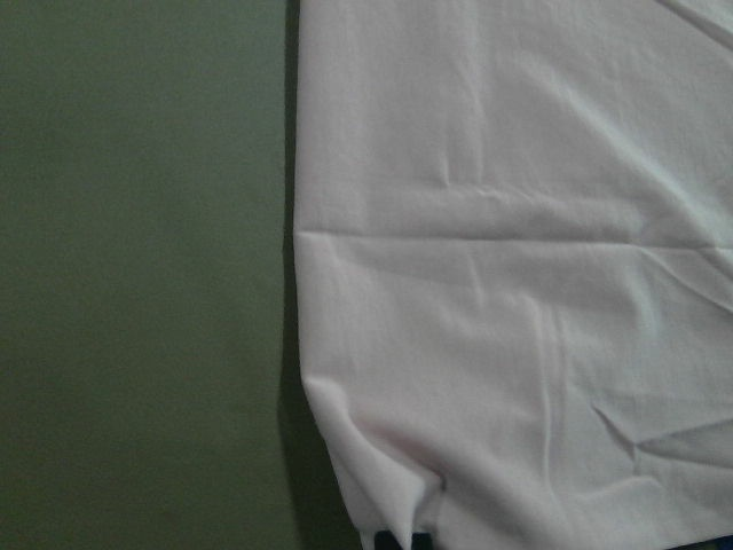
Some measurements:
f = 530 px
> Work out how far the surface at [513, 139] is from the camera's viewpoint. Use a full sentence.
In camera coordinates, the surface at [513, 139] has a depth of 20.1 cm.
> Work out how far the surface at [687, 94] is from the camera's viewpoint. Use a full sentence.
In camera coordinates, the surface at [687, 94] has a depth of 22.9 cm.
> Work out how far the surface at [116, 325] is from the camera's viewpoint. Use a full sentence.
In camera coordinates, the surface at [116, 325] has a depth of 15.6 cm.
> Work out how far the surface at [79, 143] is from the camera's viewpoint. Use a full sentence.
In camera coordinates, the surface at [79, 143] has a depth of 15.9 cm.
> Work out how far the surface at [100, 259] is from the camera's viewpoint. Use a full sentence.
In camera coordinates, the surface at [100, 259] has a depth of 15.7 cm.
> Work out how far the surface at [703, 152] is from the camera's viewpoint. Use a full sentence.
In camera coordinates, the surface at [703, 152] has a depth of 22.6 cm.
